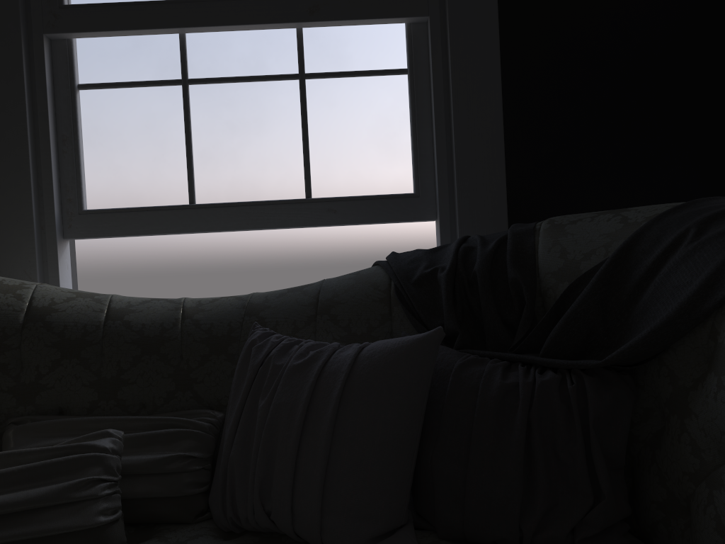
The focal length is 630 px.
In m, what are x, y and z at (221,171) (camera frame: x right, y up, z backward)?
(-0.52, 0.42, -2.31)

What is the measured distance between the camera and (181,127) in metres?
2.31

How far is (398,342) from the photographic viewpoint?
4.46 ft

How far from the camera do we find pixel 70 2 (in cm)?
223

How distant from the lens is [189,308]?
179cm

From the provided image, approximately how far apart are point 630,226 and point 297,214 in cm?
122

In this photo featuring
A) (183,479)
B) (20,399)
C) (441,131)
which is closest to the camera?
(183,479)

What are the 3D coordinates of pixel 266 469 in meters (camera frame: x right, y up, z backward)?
(-0.20, -0.39, -1.32)

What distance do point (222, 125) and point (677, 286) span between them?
1.67 m

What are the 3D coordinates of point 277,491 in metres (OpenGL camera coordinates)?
(-0.17, -0.43, -1.29)

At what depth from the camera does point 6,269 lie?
7.21 feet

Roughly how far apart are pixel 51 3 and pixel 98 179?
62cm

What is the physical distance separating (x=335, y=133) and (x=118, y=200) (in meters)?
0.84

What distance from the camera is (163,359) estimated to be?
1.67 m

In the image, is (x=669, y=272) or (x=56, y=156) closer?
(x=669, y=272)

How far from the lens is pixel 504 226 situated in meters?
2.23

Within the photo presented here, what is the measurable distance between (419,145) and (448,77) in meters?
0.26

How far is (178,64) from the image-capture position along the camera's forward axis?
2.30m

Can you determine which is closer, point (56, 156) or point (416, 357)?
point (416, 357)

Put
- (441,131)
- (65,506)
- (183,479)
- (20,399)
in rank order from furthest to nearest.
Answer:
(441,131) > (20,399) > (183,479) > (65,506)

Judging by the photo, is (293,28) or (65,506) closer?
(65,506)

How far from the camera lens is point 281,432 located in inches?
52.2

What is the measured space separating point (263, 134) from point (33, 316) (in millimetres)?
1026
